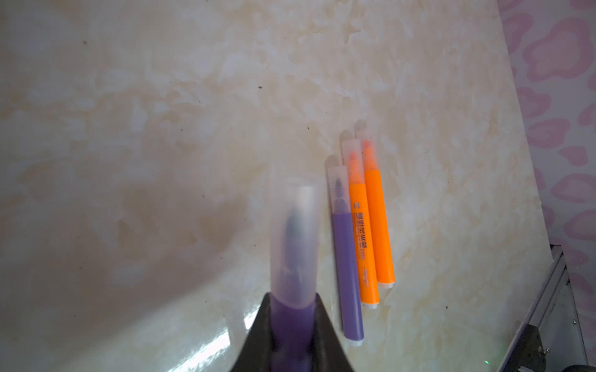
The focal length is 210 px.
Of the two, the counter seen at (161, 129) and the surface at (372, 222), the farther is the surface at (372, 222).
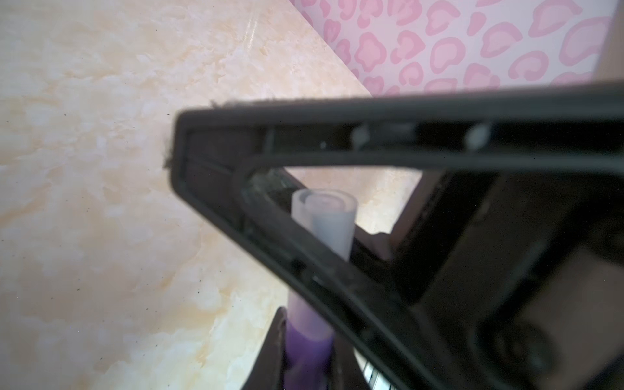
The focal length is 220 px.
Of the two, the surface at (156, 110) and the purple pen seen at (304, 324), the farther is the surface at (156, 110).
